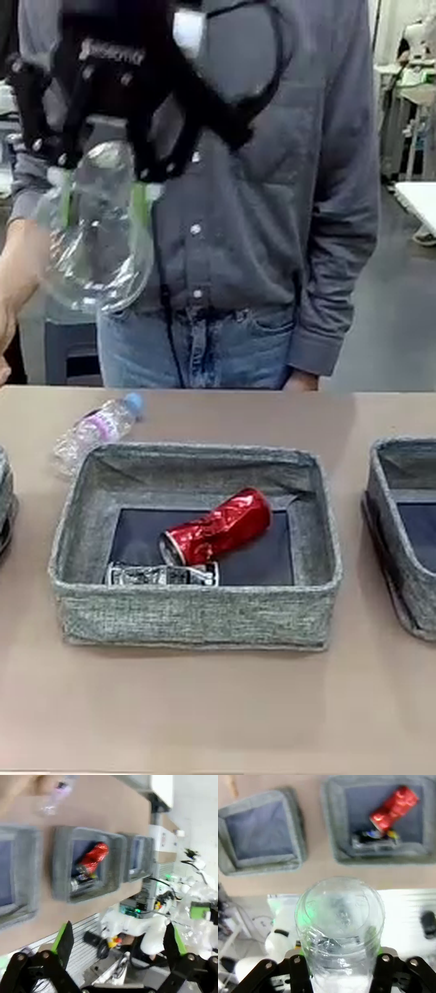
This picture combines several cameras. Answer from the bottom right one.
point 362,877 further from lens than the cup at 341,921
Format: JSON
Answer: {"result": true}
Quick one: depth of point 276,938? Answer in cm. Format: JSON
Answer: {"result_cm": 62.7}
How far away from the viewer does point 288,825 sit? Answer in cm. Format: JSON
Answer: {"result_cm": 49.3}
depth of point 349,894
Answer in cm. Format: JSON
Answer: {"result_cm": 11.4}
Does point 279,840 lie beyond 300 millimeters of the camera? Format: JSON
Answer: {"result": true}
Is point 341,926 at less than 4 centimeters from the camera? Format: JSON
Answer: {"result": false}
